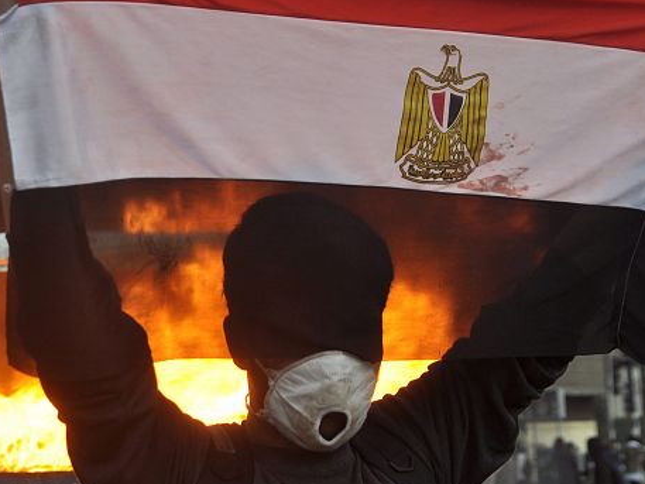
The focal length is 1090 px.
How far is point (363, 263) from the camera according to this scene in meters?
1.69

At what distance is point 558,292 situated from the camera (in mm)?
2024

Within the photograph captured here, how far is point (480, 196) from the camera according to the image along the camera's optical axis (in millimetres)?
2075

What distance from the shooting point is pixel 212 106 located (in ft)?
6.12

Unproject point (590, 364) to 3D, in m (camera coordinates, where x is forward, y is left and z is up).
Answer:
(30.69, -7.49, -3.44)

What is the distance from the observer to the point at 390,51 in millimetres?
2003

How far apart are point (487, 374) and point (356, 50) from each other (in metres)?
0.63

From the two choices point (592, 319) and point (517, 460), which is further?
point (517, 460)

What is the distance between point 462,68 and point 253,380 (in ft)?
2.43

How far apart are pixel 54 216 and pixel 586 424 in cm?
3202

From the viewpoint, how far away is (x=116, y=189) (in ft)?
5.90

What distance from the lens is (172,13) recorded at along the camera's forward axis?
1852 millimetres

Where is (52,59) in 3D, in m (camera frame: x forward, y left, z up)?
(1.73, 0.43, 0.29)

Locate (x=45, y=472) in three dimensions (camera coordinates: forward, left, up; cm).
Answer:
(438, 113, -94)

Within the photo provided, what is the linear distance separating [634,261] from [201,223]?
871 mm

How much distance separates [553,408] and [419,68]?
72.6 feet

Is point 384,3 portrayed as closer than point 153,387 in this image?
No

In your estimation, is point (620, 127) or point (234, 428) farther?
point (620, 127)

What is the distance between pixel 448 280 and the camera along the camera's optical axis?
6.73ft

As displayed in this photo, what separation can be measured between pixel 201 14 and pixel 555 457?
18274 mm

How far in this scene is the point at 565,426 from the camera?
1158 inches

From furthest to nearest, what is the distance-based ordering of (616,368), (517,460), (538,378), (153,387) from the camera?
(616,368)
(517,460)
(538,378)
(153,387)

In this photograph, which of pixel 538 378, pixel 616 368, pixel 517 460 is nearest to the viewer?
pixel 538 378
